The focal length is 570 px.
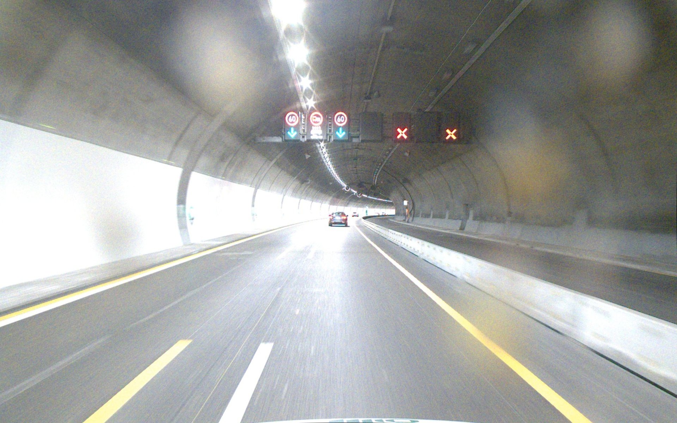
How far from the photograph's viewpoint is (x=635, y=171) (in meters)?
19.7

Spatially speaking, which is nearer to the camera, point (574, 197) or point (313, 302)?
point (313, 302)

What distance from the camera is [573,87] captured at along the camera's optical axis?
66.2 feet

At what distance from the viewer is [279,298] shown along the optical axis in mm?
9816

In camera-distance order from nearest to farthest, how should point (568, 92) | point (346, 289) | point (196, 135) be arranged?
1. point (346, 289)
2. point (568, 92)
3. point (196, 135)

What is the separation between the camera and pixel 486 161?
3616 cm

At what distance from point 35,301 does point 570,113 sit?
19371 mm

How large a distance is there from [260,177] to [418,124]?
15732mm

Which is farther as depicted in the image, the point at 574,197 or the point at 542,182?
the point at 542,182

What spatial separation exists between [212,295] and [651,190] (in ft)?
50.4

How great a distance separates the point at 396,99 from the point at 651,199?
730 inches

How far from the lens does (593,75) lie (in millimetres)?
18648

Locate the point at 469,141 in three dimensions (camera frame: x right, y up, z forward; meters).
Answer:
(7.05, 3.53, 31.86)

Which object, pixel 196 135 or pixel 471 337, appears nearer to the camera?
pixel 471 337

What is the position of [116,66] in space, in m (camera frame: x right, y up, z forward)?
(-5.38, 3.19, 13.47)

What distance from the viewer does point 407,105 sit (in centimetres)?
3564

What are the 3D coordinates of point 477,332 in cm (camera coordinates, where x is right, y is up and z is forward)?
(168, -149, 717)

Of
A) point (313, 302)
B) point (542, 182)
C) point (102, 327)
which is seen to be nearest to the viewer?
point (102, 327)

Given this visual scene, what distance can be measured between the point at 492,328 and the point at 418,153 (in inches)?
1777

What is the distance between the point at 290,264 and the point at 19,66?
827cm

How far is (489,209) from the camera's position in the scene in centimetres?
3866

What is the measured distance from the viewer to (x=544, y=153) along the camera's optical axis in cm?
2674

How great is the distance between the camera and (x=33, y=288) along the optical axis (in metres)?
10.6
